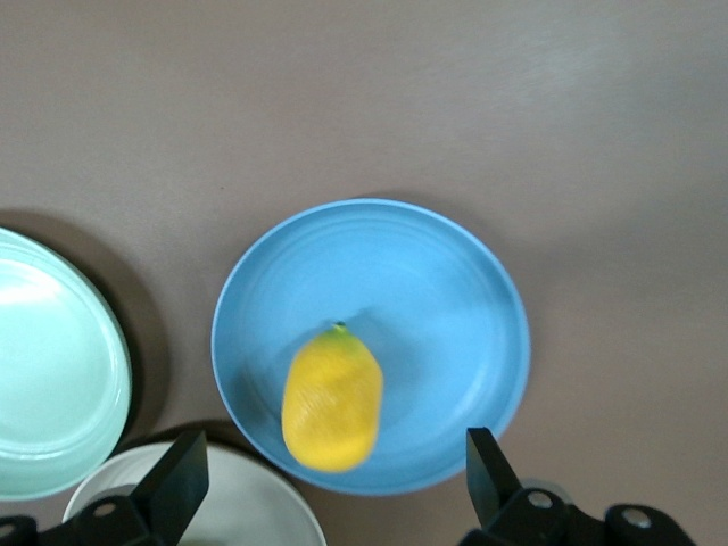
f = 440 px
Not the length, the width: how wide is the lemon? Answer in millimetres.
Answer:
57 mm
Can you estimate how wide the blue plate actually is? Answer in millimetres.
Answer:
198 mm
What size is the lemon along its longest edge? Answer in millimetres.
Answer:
86 mm
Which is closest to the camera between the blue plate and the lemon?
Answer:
The lemon
